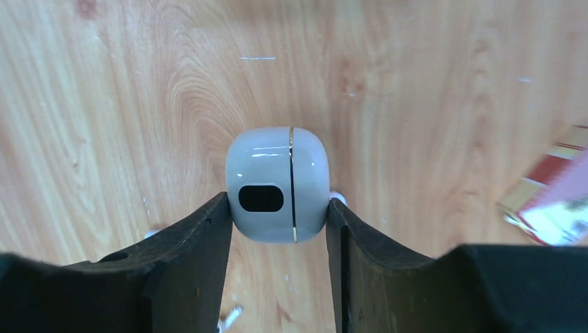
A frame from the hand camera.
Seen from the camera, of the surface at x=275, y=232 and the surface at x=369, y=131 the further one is the surface at x=369, y=131.
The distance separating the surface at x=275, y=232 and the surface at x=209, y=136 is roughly 0.104 meters.
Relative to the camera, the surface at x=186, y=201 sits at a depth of 0.219 meters.
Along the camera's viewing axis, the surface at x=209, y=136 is 0.208 meters out.
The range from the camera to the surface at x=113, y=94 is 0.192 meters.
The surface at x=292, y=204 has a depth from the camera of 0.125 meters.
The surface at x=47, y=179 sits 0.201 meters from the camera.
